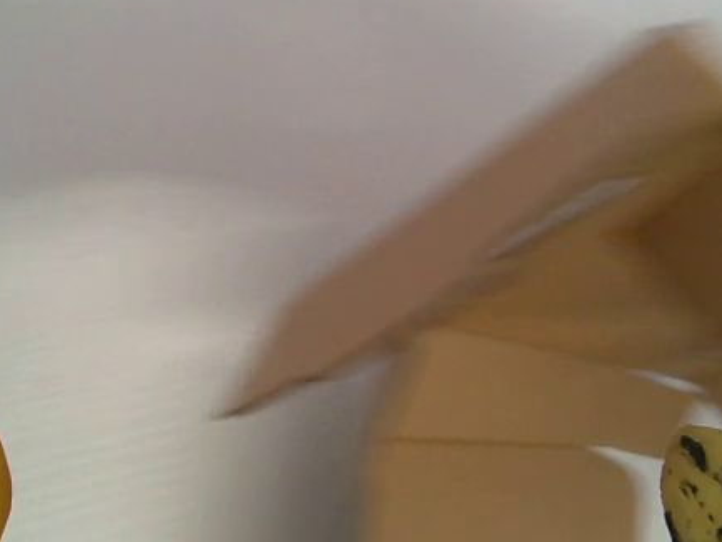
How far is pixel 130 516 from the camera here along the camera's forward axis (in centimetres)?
19.0

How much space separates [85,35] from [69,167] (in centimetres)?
4.1

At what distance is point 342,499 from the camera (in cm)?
22.5

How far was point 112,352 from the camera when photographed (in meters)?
0.189

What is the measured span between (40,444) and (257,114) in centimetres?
12.0

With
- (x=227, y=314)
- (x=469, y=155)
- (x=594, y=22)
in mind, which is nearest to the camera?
(x=227, y=314)

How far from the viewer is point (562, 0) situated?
0.974ft

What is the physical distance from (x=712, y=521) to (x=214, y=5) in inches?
7.65

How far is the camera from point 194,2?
20.6 cm

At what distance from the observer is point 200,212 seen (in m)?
0.204

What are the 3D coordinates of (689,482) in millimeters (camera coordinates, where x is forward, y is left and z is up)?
(95, -46, -29)

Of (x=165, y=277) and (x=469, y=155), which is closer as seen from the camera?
(x=165, y=277)

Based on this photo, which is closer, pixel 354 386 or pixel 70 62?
pixel 70 62

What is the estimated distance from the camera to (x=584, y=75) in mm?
301

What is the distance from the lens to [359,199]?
9.24 inches

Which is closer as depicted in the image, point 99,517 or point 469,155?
point 99,517

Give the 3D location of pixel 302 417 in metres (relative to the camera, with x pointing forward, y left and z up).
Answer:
(0.219, 0.019, -0.048)

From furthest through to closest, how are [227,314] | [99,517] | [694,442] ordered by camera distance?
[227,314] > [99,517] > [694,442]

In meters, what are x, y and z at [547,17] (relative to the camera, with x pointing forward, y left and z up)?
(0.291, -0.084, 0.114)

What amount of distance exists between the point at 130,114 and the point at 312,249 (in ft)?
0.242

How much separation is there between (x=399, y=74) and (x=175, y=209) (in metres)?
0.103

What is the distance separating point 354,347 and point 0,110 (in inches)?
4.92

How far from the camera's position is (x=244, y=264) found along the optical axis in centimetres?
21.1
